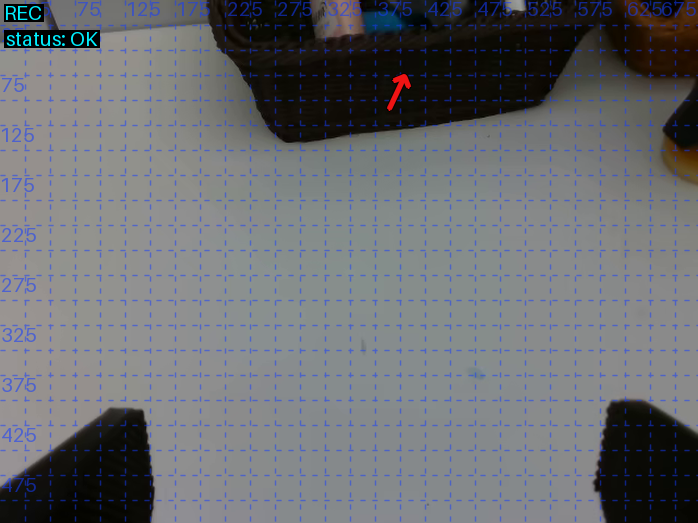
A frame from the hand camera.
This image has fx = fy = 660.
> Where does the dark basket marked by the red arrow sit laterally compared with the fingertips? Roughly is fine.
Right 0.04 meters.
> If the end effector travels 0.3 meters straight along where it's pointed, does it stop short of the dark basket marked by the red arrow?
Yes.
